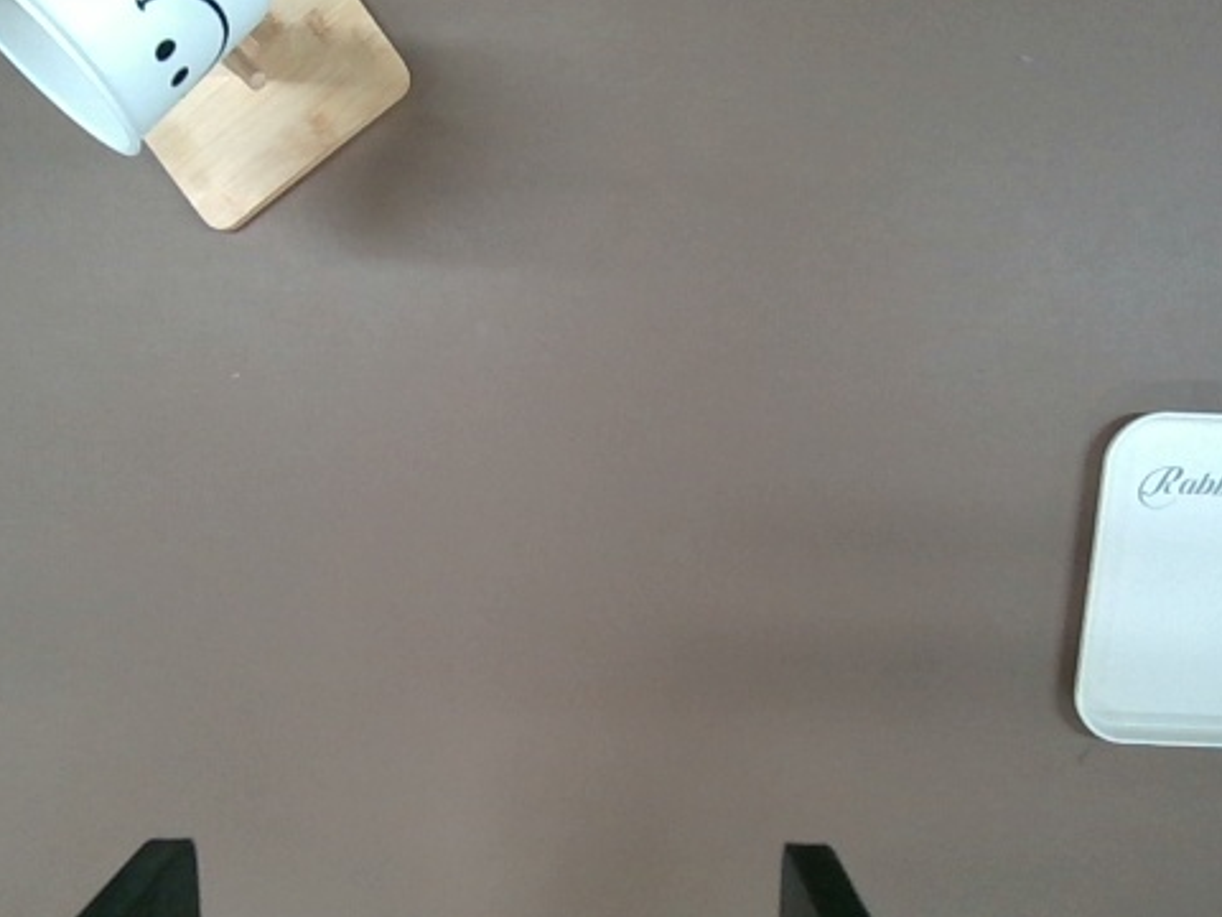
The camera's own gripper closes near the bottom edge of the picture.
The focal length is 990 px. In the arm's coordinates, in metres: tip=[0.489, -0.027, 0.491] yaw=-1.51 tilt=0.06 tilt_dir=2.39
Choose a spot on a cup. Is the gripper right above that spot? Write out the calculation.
Cup: at (118, 16)
Where the gripper would land: (571, 518)
Error right in the picture ≈ -0.146 m
Error up in the picture ≈ 0.217 m
Picture right, in the arm's axes = (cos(yaw), sin(yaw)) = (cos(-1.51), sin(-1.51)) = (0.061, -0.998)
Picture up, in the arm's axes = (-sin(yaw), cos(yaw)) = (0.998, 0.061)
Move = error right × picture right + error up × picture up = -0.146 × (0.061, -0.998) + 0.217 × (0.998, 0.061) = (0.208, 0.159) m
Target = tip + move = (0.489, -0.027) + (0.208, 0.159) = (0.697, 0.132) m
Length of the move = √(0.208² + 0.159²) = 0.262 m
Lined up (within 0.02 m)? 0.262 ≥ 0.02, so no
